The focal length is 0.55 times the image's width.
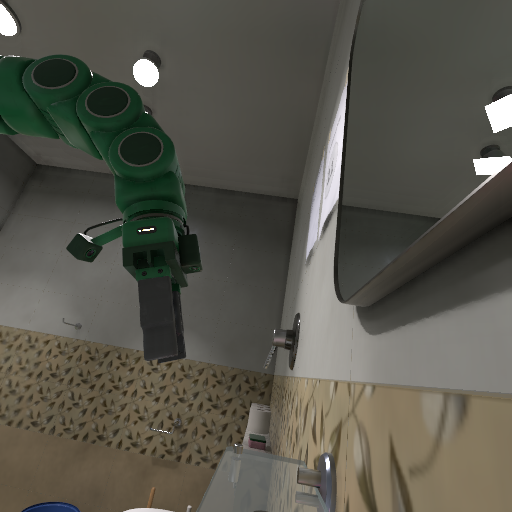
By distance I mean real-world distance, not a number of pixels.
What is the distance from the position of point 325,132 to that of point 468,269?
890 millimetres

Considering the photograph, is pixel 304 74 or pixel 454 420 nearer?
pixel 454 420

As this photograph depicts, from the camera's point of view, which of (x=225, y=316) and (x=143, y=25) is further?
(x=225, y=316)

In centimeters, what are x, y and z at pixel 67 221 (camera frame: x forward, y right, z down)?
(240.9, -154.9, -28.3)

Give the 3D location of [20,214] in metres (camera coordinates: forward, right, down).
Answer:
(2.441, -1.961, -0.346)

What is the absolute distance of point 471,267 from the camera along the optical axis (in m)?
0.132

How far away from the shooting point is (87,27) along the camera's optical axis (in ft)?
4.645

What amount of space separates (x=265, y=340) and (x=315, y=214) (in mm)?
1414

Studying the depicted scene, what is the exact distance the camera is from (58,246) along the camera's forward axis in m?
2.325

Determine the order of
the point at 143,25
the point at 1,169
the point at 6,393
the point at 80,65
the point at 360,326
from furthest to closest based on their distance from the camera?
the point at 1,169, the point at 6,393, the point at 143,25, the point at 80,65, the point at 360,326

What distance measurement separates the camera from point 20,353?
202.5cm

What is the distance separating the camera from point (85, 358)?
6.582ft

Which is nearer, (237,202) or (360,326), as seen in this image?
(360,326)

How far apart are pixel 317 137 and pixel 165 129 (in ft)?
3.859

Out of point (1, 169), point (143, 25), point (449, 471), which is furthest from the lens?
point (1, 169)

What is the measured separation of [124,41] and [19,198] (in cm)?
181.6

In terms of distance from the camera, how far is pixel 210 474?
1748mm

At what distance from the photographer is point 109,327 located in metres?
2.082

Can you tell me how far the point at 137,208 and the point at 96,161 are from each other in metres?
2.557

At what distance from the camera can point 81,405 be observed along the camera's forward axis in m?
1.898

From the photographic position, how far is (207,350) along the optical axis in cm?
201.3

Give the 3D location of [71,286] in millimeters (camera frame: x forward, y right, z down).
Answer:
(2200, -1384, 229)

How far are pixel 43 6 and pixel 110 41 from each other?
11.54 inches
